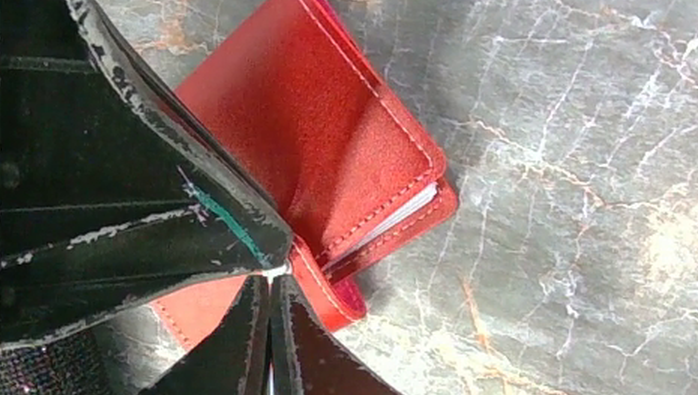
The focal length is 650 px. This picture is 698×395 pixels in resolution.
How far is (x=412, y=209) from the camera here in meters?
0.180

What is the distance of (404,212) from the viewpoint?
0.180 meters

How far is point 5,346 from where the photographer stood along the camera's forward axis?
0.124 meters

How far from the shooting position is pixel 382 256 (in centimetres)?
19.3

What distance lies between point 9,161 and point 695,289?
0.535ft

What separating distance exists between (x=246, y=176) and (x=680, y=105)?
0.108 m

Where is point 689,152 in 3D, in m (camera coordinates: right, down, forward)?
(0.083, -0.011, 0.168)

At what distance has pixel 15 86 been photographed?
0.355ft

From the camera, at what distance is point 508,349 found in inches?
7.45

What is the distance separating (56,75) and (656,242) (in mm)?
148

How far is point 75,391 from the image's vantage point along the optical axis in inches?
8.30

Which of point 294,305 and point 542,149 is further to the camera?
point 542,149

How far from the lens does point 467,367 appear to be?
0.637 feet

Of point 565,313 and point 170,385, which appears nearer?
point 170,385

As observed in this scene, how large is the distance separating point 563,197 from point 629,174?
0.017m

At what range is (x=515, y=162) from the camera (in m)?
0.182

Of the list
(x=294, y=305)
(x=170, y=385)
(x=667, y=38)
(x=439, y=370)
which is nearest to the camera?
(x=170, y=385)

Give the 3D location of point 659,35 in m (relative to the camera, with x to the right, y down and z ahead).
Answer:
(0.075, -0.039, 0.167)

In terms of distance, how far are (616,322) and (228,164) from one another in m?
0.110

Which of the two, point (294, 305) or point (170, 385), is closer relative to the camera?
point (170, 385)

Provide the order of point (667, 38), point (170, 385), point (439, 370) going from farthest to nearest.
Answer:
point (439, 370), point (667, 38), point (170, 385)

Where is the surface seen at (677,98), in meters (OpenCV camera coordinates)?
(0.079, -0.024, 0.167)

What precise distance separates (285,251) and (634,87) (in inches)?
3.81
